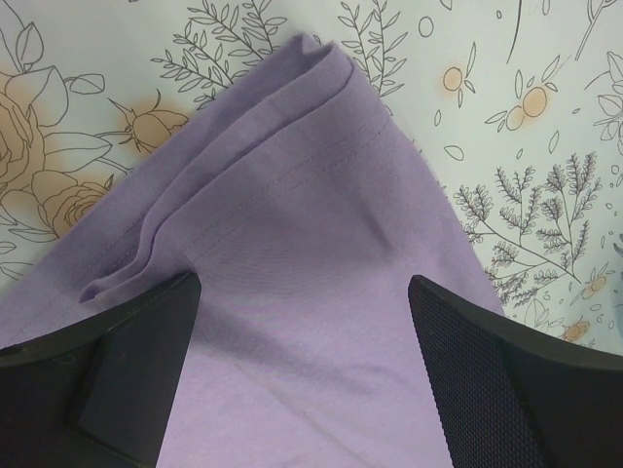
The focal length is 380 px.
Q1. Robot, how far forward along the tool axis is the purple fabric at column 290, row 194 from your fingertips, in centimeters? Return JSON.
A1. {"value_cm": 2}

